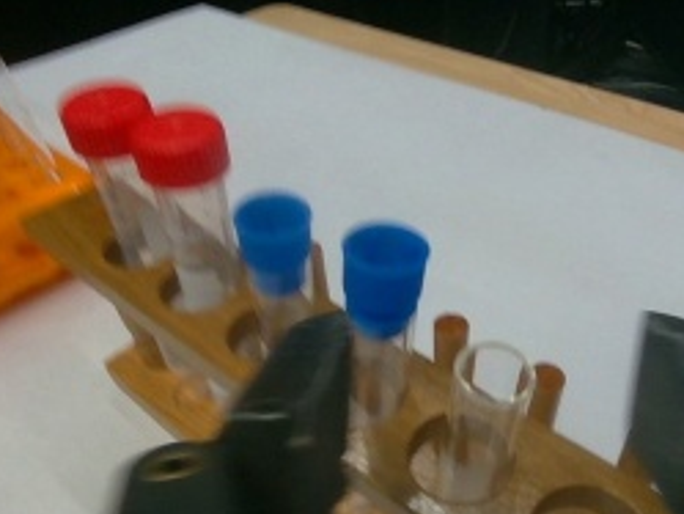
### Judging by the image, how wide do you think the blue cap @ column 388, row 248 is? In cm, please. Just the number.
1.4

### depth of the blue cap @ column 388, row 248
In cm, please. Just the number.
11.6

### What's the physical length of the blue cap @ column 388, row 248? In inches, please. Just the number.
0.9

